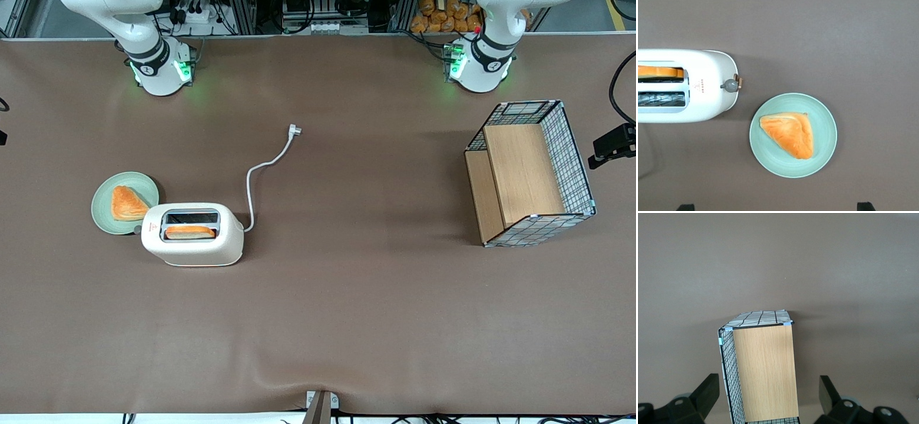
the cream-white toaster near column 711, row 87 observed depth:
0.482 metres
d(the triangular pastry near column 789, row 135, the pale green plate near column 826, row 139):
0.094 metres
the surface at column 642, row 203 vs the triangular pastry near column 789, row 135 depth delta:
0.097 metres
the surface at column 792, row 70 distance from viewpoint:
0.627 metres
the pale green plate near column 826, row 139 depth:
0.634 metres
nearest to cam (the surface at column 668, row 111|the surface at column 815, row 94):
the surface at column 668, row 111
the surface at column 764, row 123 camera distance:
0.616 metres
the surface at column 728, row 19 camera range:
0.619 metres
